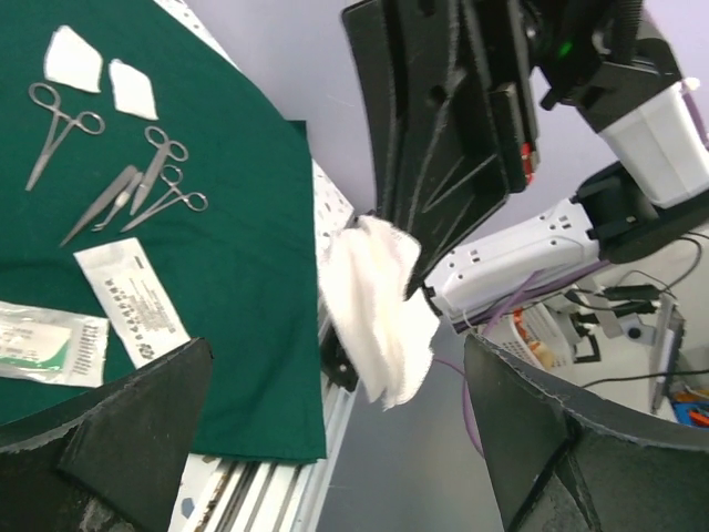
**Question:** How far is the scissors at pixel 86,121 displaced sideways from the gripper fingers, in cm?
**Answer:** That's 27.1 cm left.

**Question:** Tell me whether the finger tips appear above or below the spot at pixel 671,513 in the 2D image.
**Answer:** In the 2D image, the finger tips are above the spot at pixel 671,513.

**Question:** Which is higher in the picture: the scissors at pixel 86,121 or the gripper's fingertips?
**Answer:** In the picture, the scissors at pixel 86,121 appears higher than the gripper's fingertips.

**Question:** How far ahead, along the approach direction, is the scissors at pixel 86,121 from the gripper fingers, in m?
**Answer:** Looks like 0.325 m.

